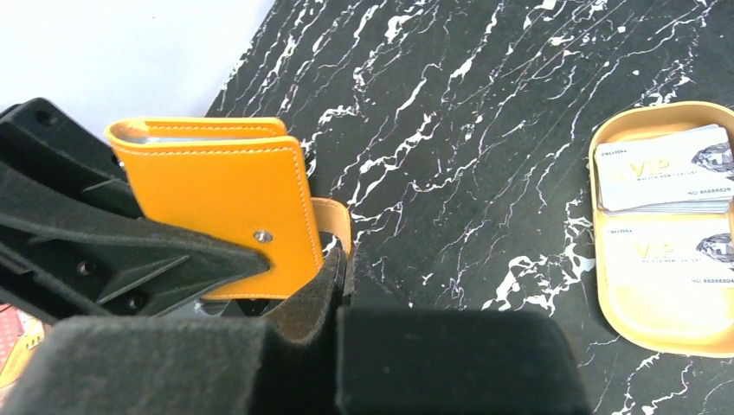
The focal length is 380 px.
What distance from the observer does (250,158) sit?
0.462ft

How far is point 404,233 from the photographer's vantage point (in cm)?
43.5

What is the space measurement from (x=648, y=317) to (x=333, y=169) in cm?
36.9

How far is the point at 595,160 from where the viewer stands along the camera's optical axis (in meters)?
0.320

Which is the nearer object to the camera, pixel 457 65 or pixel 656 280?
pixel 656 280

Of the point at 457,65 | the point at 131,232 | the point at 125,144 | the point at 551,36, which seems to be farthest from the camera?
the point at 457,65

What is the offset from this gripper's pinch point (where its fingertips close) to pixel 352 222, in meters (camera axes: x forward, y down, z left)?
(0.323, -0.003, 0.011)

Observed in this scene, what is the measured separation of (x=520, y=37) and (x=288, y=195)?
1.224ft

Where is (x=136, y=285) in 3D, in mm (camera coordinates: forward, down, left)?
(174, 35, 108)

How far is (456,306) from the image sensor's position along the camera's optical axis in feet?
1.277

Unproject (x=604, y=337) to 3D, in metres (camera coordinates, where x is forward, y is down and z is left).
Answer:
(0.321, 0.109, -0.205)

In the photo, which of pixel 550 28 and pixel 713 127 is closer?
pixel 713 127

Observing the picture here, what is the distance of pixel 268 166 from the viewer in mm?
143

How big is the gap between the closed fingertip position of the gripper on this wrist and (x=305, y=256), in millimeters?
36

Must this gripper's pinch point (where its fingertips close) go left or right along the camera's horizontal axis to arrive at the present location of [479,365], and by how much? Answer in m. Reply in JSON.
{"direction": "right", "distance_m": 0.017}

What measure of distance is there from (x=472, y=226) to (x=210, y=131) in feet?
1.009

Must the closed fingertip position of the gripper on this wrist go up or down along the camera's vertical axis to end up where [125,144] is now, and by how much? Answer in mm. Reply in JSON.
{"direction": "up", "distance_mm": 42}

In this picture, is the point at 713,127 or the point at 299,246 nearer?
the point at 299,246

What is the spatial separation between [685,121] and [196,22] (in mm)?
671

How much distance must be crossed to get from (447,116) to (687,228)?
0.248 metres

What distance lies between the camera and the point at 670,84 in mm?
331

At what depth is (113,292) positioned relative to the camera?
0.173 meters

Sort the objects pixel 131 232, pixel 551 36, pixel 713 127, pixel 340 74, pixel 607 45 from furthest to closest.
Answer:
pixel 340 74, pixel 551 36, pixel 607 45, pixel 713 127, pixel 131 232

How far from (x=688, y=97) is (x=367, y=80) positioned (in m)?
0.341

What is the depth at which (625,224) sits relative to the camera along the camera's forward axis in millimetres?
323

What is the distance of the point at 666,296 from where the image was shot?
0.301m

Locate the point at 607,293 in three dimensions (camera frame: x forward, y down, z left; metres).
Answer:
(0.314, 0.069, -0.202)
